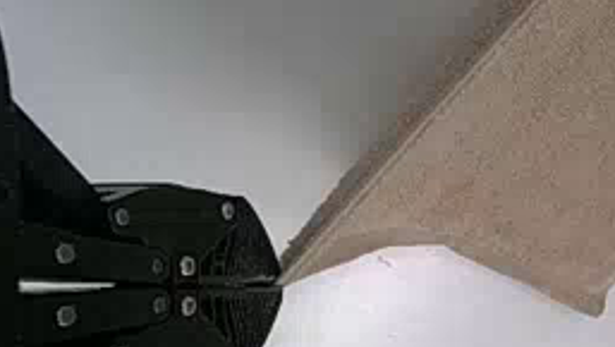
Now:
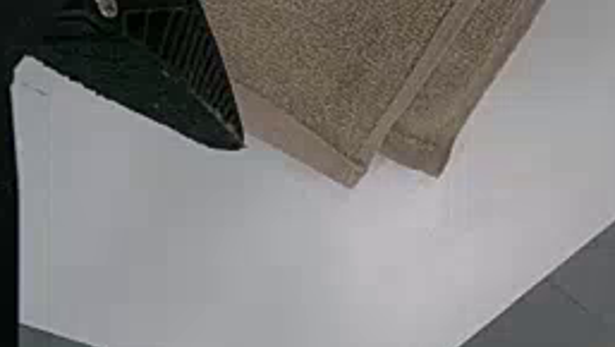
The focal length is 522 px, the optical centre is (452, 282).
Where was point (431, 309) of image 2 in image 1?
out of view
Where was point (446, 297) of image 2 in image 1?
out of view
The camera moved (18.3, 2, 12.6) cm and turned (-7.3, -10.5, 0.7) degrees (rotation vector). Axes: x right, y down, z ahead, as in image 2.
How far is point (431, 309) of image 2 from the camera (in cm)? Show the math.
Same point in image 1: out of view, so can't triangulate
Depth by eye ≈ 34.0 cm
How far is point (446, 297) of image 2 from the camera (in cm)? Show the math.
Same point in image 1: out of view, so can't triangulate
Depth by eye ≈ 33.6 cm
